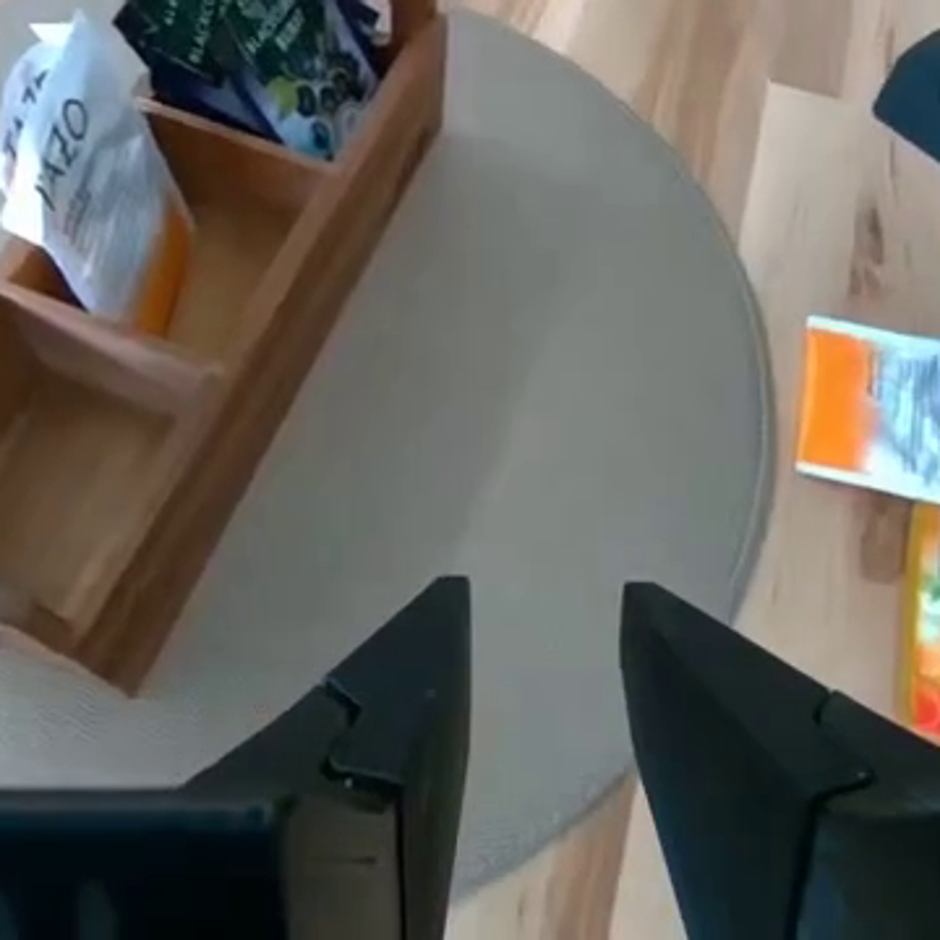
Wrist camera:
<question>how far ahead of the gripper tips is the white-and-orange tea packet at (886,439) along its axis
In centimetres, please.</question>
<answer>18.2</answer>
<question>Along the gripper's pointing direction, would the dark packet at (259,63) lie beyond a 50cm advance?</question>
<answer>No.</answer>
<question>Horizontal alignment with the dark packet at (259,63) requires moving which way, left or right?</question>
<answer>left</answer>
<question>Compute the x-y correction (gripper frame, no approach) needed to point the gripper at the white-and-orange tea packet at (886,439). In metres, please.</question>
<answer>0.128 right; 0.032 down</answer>
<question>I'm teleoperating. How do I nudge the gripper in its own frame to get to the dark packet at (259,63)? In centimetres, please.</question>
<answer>8.1 left; 8.7 up; 19.5 forward</answer>
